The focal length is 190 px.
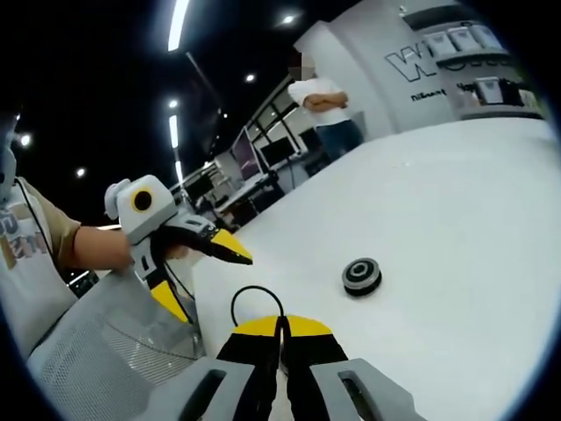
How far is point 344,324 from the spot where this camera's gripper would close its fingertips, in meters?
0.068

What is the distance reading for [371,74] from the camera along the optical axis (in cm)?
145.4

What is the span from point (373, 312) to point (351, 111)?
2.422 meters

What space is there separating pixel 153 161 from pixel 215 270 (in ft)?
13.408

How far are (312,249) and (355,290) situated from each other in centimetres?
13.8

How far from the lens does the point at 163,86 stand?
162.7cm

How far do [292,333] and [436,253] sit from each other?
176 mm

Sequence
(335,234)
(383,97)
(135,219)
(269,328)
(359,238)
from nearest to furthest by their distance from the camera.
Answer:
(269,328), (135,219), (359,238), (335,234), (383,97)

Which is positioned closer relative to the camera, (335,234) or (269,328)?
(269,328)

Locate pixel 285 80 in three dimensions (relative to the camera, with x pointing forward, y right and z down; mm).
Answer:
(2959, 57, -2896)

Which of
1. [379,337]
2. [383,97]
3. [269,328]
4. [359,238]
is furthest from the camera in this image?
[383,97]

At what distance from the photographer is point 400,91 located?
140.0 cm

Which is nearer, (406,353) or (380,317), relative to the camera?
(406,353)

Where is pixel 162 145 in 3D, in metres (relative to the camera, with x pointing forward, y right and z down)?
(2.932, -2.416, -1.563)

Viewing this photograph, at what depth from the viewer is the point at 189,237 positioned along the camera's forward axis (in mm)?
188

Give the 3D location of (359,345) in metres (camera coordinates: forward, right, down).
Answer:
(0.121, 0.065, 0.102)

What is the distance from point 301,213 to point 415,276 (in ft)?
1.160

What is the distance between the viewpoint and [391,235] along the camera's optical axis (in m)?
0.219

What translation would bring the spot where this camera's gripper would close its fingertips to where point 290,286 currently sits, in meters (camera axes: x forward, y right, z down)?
(0.118, 0.007, 0.025)

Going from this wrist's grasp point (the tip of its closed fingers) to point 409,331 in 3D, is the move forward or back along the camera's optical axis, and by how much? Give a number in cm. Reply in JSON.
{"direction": "back", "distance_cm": 2.2}

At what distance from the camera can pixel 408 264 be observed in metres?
0.163

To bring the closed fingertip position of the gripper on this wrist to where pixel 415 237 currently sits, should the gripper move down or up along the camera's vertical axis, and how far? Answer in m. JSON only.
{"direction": "up", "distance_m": 0.044}

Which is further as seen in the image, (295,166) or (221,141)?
(221,141)

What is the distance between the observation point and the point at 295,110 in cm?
336.6

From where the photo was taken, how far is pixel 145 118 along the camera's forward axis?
195.0 cm

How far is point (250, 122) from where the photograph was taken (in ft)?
13.630

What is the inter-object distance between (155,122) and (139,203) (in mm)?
3252
